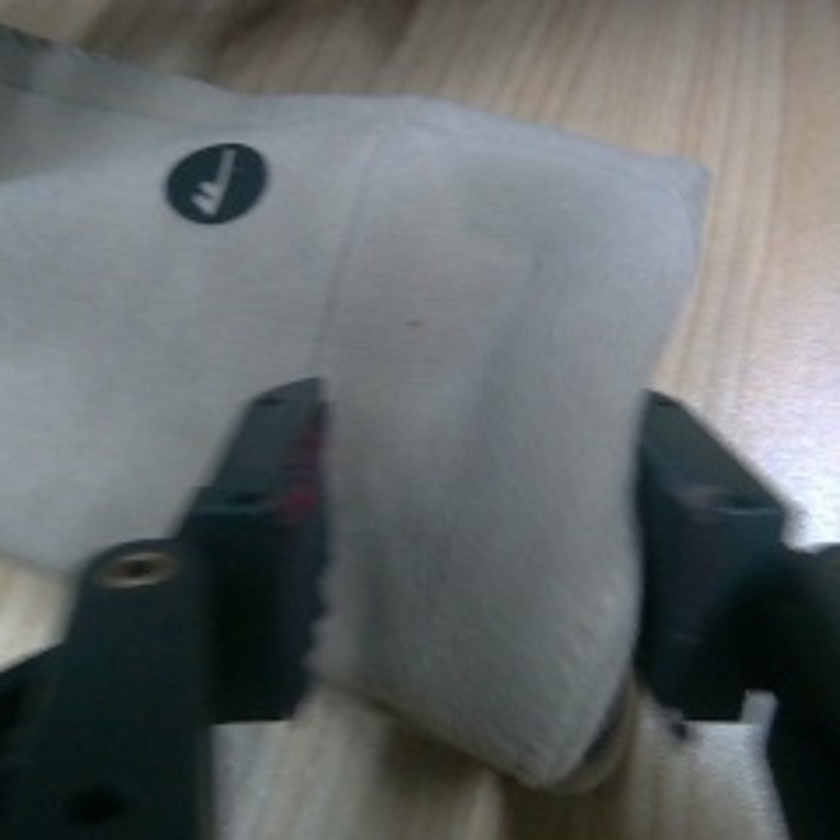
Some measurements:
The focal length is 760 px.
For a two-finger grasp, how wide is the dark round logo seen at (215, 183), in m?

0.015 m

How far back from the lens is the dark round logo seen at (215, 183), in m?

0.115 m

